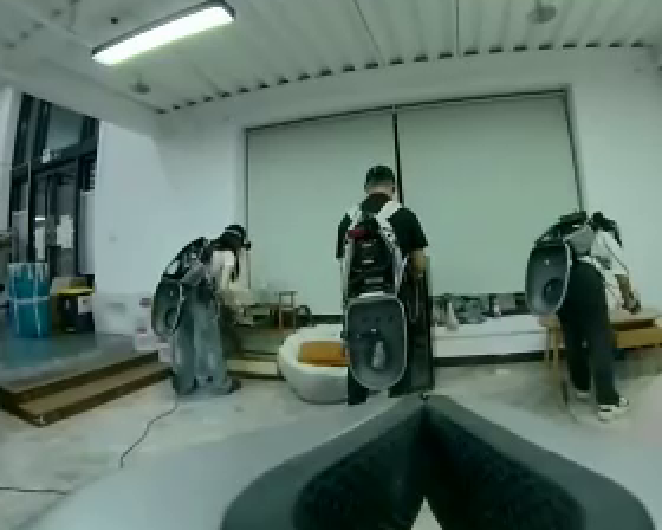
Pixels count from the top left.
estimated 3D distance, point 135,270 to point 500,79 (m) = 4.94
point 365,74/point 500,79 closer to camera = point 500,79
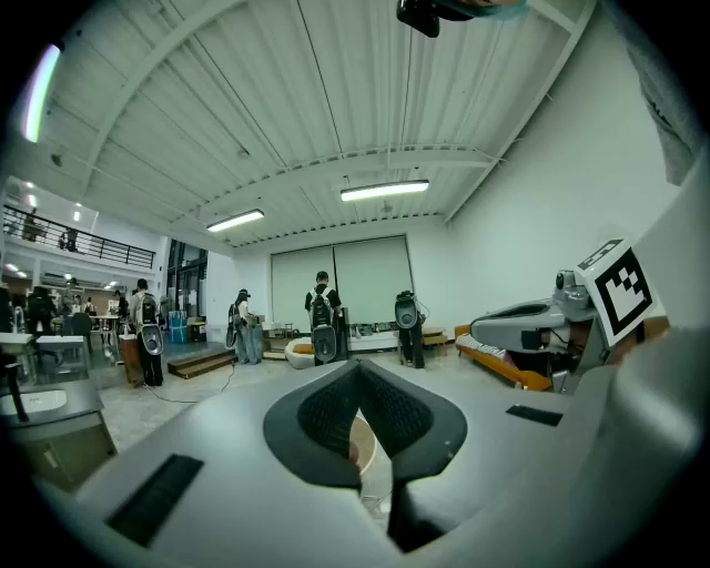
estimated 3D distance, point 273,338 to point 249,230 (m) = 2.72
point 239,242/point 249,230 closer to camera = point 249,230
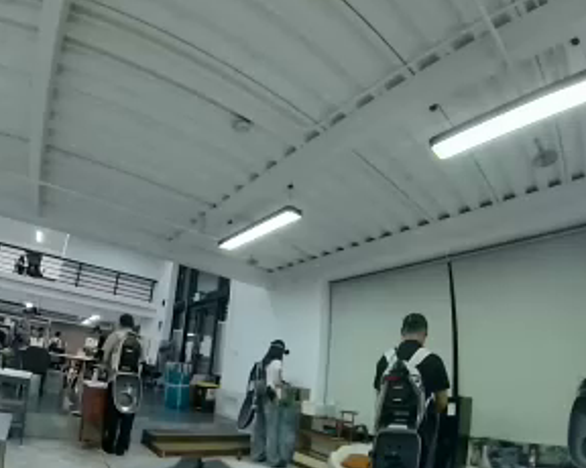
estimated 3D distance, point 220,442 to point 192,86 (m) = 4.25
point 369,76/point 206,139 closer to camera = point 369,76
